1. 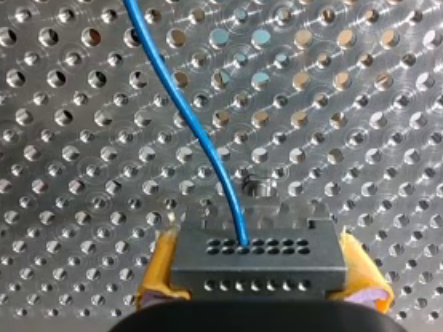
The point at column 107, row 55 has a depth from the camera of 23.8 cm.
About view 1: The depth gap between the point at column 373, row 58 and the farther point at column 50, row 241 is 5.9 cm.
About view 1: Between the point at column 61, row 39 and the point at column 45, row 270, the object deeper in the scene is the point at column 45, row 270.
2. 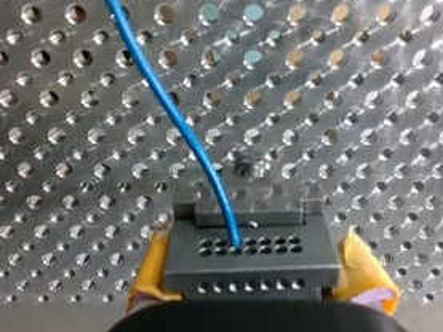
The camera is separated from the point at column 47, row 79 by 24.1 cm.
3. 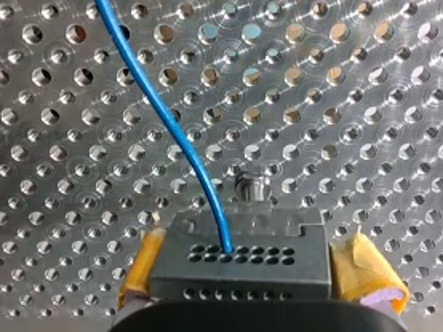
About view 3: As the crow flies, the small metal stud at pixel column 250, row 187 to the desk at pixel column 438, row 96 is 10.4 cm.
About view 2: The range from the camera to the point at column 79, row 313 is 31.4 cm.
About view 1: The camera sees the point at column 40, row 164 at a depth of 26.6 cm.
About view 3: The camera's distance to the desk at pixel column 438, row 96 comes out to 23.1 cm.
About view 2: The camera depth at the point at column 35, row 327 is 32.1 cm.
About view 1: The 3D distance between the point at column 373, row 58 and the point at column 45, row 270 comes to 22.4 cm.
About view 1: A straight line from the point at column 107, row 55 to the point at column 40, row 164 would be 7.4 cm long.
